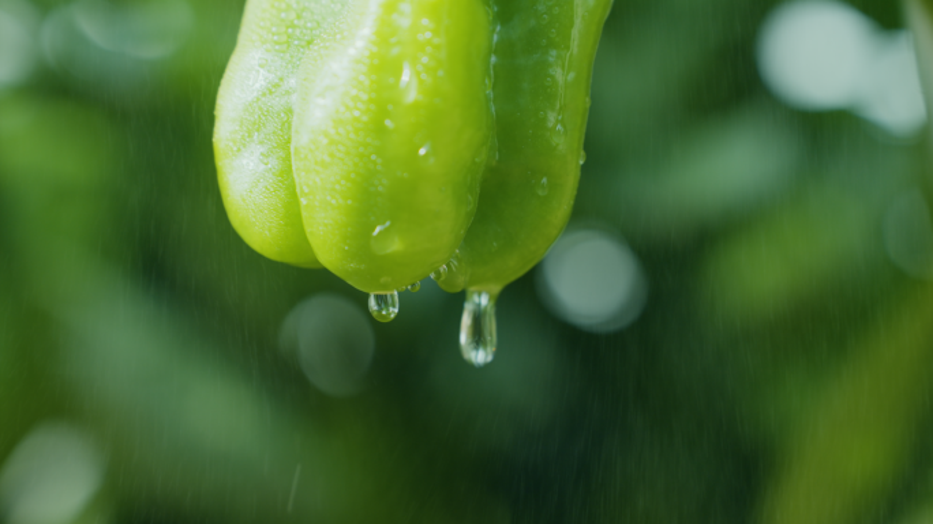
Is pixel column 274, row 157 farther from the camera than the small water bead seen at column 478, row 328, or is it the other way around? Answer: I'd go with the small water bead seen at column 478, row 328.
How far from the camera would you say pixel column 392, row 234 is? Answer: About 12.0 cm from the camera.
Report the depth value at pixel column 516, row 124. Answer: 12.8 cm or so.
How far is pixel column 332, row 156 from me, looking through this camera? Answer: About 11.8 cm from the camera.
